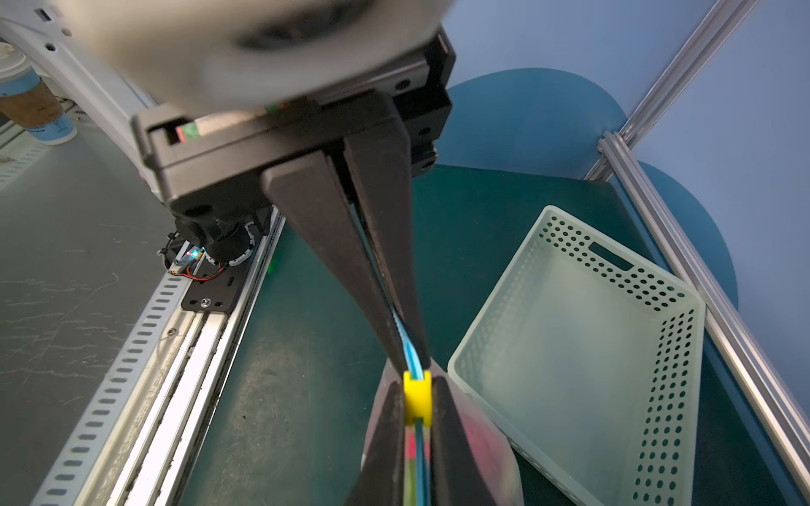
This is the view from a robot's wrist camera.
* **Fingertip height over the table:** 315 mm
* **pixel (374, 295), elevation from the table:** 337 mm
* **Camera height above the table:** 420 mm
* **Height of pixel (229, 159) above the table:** 365 mm
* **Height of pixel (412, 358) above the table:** 325 mm
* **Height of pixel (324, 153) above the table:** 367 mm
